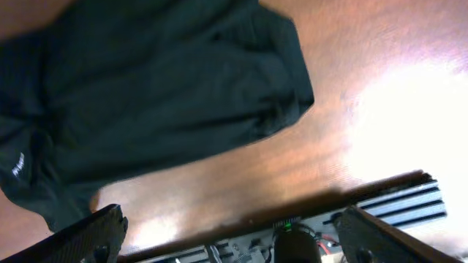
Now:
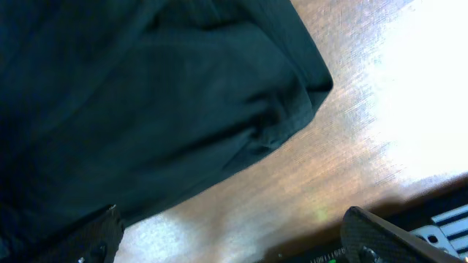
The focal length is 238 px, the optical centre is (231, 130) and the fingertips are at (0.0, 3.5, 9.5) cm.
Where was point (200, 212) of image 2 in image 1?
[200, 175]
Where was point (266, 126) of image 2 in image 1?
[267, 119]
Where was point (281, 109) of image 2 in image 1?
[280, 110]
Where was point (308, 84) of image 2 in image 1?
[300, 98]
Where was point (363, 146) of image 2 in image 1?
[324, 148]
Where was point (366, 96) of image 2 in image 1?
[333, 115]
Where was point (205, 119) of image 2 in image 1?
[227, 106]
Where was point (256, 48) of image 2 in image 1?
[273, 68]
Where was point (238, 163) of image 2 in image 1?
[241, 141]
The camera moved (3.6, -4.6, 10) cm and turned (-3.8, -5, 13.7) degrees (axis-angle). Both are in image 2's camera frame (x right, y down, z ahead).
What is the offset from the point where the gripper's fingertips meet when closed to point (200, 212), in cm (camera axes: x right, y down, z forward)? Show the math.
Same point in image 1: (200, 175)
Lens distortion: small
With the camera's turn undone = (200, 175) rotated by (3.8, 5, -13.7) degrees = (230, 162)
Disparity in y = 162 - 212 = -50 px
Pixels from centre = 162 - 130 = 32 px
Depth = (focal length × move down - pixels from centre × move ahead) / disparity = (238 × (-4.6) - 32 × 10) / (-50) = (-1094.8 - 320) / (-50) = -1414.8 / (-50) = 28.3 cm
Right of the camera = (x - centre x) × depth / focal length = (200 - 231) × 28.3 / 238 = -3.7 cm
Down from the camera = (y - centre y) × depth / focal length = (212 - 130) × 28.3 / 238 = 9.8 cm
From the fingertips = (right, down, depth) - fingertips = (-3.7, 9.8, 28.3) - (0.0, 3.5, 9.5) = (-3.7, 6.3, 18.8) cm
Between the fingers? no
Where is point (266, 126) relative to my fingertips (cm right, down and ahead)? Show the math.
Same point in image 1: (267, 119)
Lens distortion: small
With the camera's turn undone = (267, 119) rotated by (3.8, 5, -13.7) degrees = (283, 92)
Disparity in y = 92 - 126 = -34 px
Pixels from centre = 92 - 130 = -38 px
Depth = (focal length × move down - pixels from centre × move ahead) / disparity = (238 × (-4.6) - (-38) × 10) / (-34) = (-1094.8 - (-380)) / (-34) = -714.8 / (-34) = 21.0 cm
Right of the camera = (x - centre x) × depth / focal length = (266 - 231) × 21.0 / 238 = 3.1 cm
Down from the camera = (y - centre y) × depth / focal length = (126 - 130) × 21.0 / 238 = -0.4 cm
From the fingertips = (right, down, depth) - fingertips = (3.1, -0.4, 21.0) - (0.0, 3.5, 9.5) = (3.1, -3.9, 11.5) cm
Between the fingers? no
